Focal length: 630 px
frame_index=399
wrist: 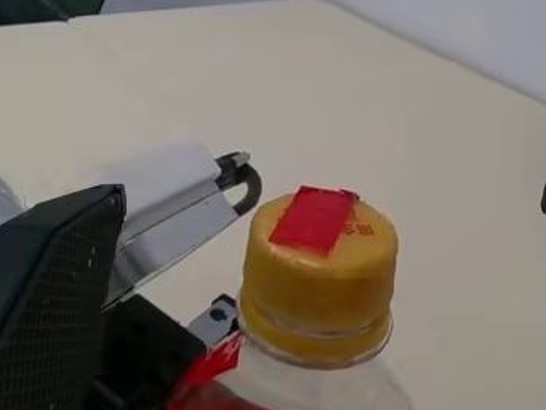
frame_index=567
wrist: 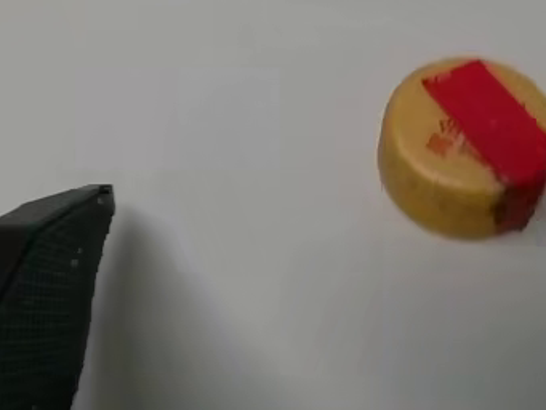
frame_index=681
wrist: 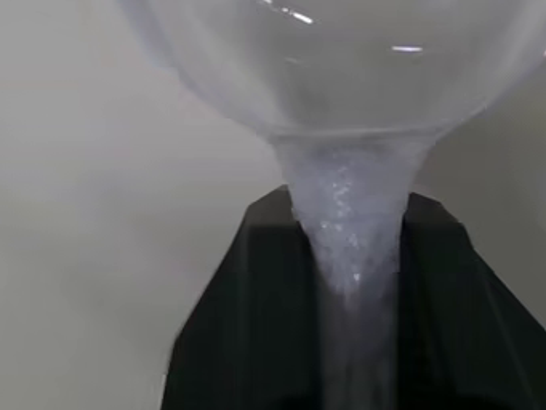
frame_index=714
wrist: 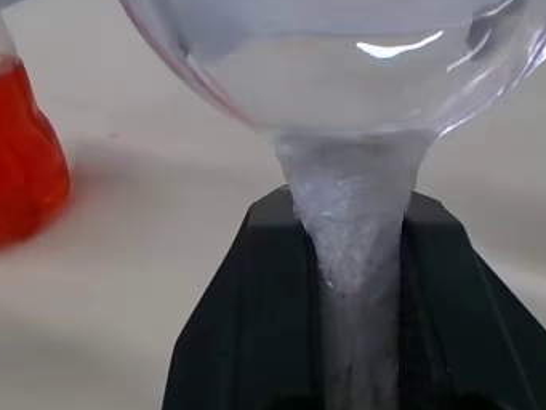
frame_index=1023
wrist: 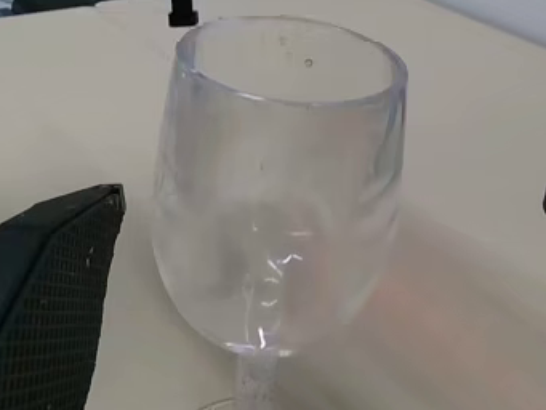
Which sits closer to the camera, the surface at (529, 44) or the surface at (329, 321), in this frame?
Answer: I'd say the surface at (329, 321).
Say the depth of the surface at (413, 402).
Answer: It's about 11.5 inches away.
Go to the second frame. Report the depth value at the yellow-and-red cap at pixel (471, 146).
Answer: Around 3.9 inches.
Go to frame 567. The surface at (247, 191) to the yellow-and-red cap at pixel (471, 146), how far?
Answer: approx 1.5 inches
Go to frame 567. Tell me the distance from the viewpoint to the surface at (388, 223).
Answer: Depth: 4.4 inches.
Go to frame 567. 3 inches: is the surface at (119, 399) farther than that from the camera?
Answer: Yes.
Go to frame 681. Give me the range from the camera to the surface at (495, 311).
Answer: Estimated at 2.6 inches.
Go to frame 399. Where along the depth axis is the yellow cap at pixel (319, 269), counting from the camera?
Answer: Depth: 4.1 inches.
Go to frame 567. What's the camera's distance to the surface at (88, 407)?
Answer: Its depth is about 3.8 inches.
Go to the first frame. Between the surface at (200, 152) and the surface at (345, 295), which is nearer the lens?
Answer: The surface at (345, 295).
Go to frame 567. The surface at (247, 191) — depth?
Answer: I'd say 4.5 inches.
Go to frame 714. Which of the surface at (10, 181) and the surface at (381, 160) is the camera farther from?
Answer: Farther: the surface at (10, 181)
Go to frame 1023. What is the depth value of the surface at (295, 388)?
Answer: Around 11.6 inches.
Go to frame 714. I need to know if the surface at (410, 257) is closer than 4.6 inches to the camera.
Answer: Yes.
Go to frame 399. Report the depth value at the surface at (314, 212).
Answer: I'd estimate 4.5 inches.
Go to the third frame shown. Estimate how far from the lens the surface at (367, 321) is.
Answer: 2.8 inches or so.
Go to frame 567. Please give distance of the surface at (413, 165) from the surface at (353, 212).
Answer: I'd say 0.7 inches.
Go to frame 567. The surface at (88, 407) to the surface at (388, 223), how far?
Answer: Close to 2.2 inches.
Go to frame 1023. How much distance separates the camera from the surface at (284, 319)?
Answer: The surface at (284, 319) sits about 7.1 inches away.
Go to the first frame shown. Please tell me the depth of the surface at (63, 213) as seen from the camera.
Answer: Roughly 3.2 inches from the viewpoint.
